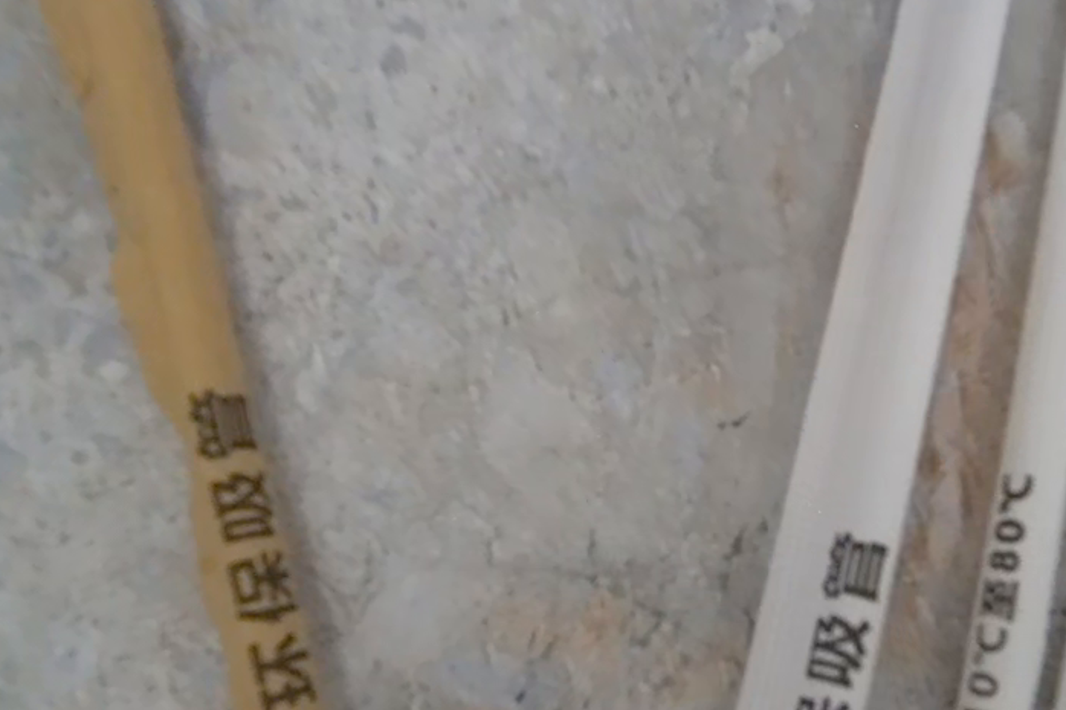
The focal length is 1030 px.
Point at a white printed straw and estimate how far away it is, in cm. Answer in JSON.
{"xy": [877, 437], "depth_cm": 10.7}
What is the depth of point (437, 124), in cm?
11.0
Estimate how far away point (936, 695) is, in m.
0.11
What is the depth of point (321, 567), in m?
0.10
